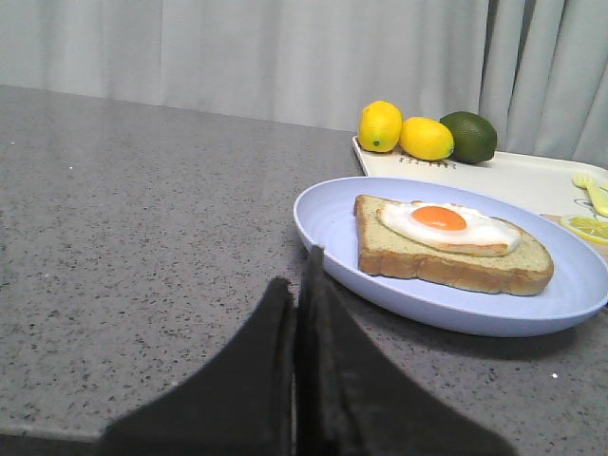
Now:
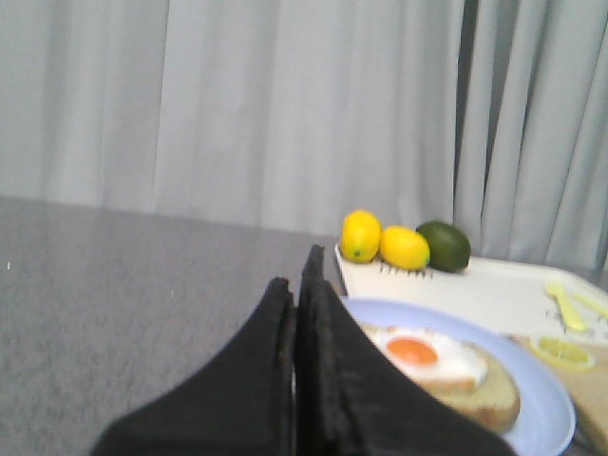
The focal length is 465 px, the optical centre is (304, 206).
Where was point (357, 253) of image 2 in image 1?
[376, 142]
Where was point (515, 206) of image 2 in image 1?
[546, 99]
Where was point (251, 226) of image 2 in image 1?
[264, 120]
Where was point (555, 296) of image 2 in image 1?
[584, 187]
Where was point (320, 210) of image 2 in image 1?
[337, 103]
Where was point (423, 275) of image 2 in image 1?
[445, 165]
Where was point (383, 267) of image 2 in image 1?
[403, 157]
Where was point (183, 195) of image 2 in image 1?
[192, 85]
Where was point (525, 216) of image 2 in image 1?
[556, 109]
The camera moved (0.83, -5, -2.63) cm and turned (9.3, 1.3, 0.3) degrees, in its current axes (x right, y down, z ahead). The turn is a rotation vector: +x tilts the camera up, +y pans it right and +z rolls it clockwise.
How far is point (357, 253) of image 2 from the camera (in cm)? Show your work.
Match in image 1: (376, 142)
Lens distortion: small
With the camera's turn undone = (376, 142) rotated by (-9.3, -1.3, -0.3) degrees = (364, 218)
Shift in y = 218 − 253 = -35 px
Pixels from centre = 218 − 206 = 12 px
Depth = (focal length × move down − pixels from centre × move ahead) ÷ shift = (465 × (-5) − 12 × (-2.63)) ÷ (-35) = (-2325 − (-31.56)) ÷ (-35) = -2293.44 ÷ (-35) = 65.5 cm
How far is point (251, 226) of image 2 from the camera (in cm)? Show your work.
Match in image 1: (264, 120)
Lens distortion: small
With the camera's turn undone = (264, 120) rotated by (-9.3, -1.3, -0.3) degrees = (254, 197)
Shift in y = 197 − 226 = -29 px
Pixels from centre = 197 − 206 = -9 px
Depth = (focal length × move down − pixels from centre × move ahead) ÷ shift = (465 × (-5) − (-9) × (-2.63)) ÷ (-29) = (-2325 − 23.67) ÷ (-29) = -2348.67 ÷ (-29) = 81.0 cm
